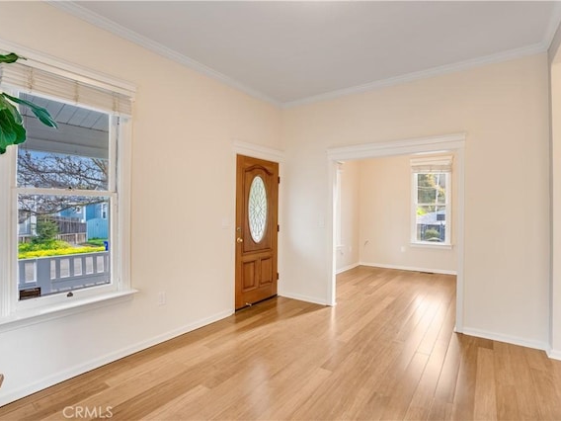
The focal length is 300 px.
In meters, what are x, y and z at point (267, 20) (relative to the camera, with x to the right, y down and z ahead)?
(-0.11, -1.64, 2.58)

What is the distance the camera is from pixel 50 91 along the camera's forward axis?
90.3 inches

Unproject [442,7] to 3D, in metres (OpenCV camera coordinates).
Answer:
(1.30, -1.63, 2.37)

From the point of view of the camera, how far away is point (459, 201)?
3321 mm

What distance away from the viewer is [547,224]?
2844 millimetres

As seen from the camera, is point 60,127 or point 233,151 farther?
point 233,151

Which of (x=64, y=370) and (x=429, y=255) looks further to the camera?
(x=429, y=255)

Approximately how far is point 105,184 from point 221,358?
190 centimetres

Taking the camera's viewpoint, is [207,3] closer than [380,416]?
No

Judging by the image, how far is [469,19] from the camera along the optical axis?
8.26ft

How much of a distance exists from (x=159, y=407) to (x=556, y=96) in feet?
13.8

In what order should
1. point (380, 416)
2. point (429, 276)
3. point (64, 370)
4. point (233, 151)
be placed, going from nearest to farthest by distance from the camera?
point (380, 416)
point (64, 370)
point (233, 151)
point (429, 276)

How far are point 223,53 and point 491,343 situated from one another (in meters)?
4.07

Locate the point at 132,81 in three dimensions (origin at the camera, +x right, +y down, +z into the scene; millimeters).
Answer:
(-1382, -1209, 2827)

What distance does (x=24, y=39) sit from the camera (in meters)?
2.19

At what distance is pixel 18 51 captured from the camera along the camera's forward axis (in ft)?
7.05

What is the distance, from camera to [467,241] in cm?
325

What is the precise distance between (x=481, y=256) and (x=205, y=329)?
3.13 m

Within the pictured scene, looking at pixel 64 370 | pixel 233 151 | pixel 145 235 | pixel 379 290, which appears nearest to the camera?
pixel 64 370

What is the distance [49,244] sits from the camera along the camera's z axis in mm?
2399

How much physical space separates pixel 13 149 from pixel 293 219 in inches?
130

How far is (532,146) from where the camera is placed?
9.56ft

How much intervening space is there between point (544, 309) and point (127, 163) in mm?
4208
